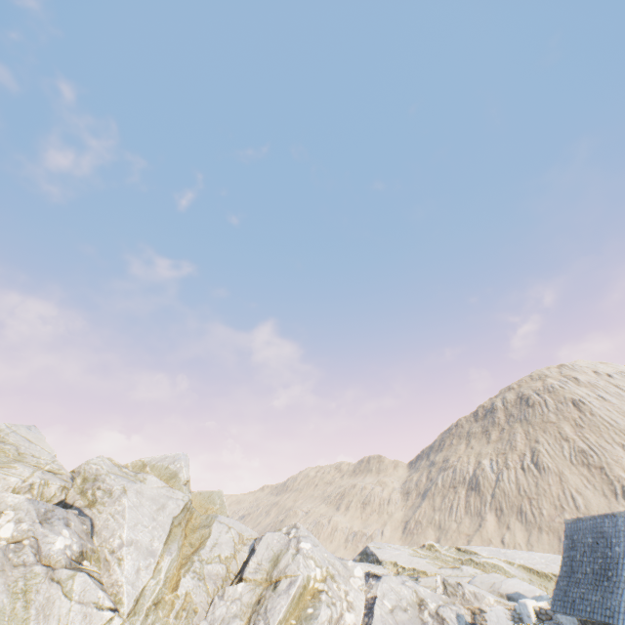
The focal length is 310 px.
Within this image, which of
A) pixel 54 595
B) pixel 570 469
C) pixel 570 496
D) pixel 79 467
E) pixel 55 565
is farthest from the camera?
pixel 570 469

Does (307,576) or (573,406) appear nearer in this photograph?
(307,576)

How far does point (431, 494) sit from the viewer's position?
3049 inches

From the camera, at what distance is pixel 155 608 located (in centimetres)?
1495

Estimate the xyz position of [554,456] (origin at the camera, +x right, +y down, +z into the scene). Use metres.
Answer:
(49.48, 29.49, 63.97)

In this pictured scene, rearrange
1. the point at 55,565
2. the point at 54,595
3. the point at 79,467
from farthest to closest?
the point at 79,467 → the point at 55,565 → the point at 54,595

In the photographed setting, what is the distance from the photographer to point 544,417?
7662cm

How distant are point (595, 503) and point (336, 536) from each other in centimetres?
5394

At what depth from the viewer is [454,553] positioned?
28.1 meters

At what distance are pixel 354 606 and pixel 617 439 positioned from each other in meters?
72.8

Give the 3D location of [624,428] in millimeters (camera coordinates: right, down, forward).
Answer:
(62434, 23156, 62531)

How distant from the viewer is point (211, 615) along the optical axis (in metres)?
15.5

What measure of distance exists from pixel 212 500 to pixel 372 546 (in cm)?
1555

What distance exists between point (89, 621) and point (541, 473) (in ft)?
249

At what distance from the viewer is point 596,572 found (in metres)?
12.2

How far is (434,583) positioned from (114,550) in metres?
22.2

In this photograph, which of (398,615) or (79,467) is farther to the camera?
(79,467)

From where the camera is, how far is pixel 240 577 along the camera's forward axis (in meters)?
17.3

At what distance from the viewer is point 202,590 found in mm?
16766

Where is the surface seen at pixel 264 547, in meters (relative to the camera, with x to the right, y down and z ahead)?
(-2.92, 14.19, 18.88)

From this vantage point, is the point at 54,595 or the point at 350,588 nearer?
the point at 54,595

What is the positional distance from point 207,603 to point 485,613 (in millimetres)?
15634

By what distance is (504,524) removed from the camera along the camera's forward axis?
56.5 meters
